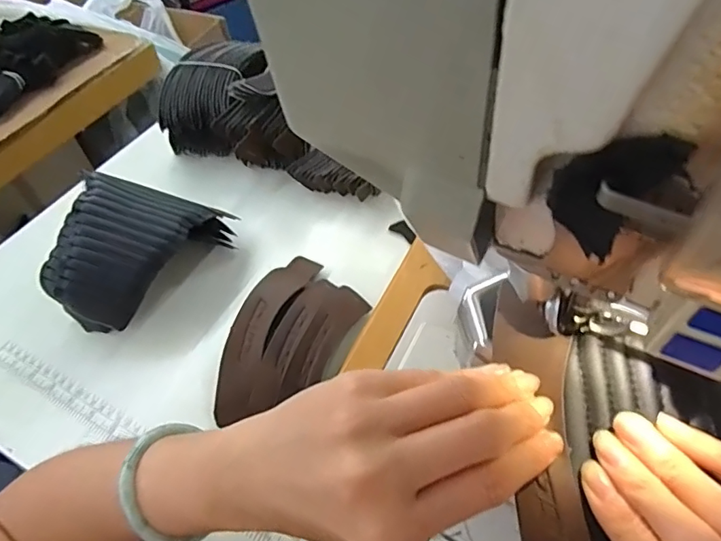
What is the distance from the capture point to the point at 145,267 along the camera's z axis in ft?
1.45

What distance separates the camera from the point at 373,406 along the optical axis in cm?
18.6

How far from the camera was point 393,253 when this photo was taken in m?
0.52

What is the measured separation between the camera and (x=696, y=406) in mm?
214

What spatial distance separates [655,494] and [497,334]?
86mm

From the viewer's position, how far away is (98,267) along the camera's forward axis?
0.43 metres

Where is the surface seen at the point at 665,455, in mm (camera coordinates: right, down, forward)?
(115, 70, 194)

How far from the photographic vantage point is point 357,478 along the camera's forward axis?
0.17 meters

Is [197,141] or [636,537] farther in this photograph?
[197,141]

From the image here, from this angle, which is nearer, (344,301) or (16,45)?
(344,301)

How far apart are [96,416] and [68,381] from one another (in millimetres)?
47

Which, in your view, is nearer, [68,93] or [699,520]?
[699,520]

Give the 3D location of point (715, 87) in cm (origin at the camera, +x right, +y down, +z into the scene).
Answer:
(6.1, -3.2, 8.8)

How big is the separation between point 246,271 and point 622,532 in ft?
1.31

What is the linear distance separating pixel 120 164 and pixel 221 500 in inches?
20.63

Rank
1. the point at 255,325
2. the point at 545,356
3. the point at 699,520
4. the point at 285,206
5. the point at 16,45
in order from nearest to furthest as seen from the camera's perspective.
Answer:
the point at 699,520 < the point at 545,356 < the point at 255,325 < the point at 285,206 < the point at 16,45

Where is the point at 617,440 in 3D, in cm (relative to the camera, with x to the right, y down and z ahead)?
(10.3, 6.8, 20.7)

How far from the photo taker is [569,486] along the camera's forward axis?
206 mm

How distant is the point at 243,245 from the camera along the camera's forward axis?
532mm

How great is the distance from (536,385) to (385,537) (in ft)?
0.32

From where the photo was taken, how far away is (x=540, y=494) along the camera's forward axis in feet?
0.66

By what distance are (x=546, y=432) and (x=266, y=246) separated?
0.38 m

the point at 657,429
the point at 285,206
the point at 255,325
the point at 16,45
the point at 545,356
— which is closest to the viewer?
the point at 657,429
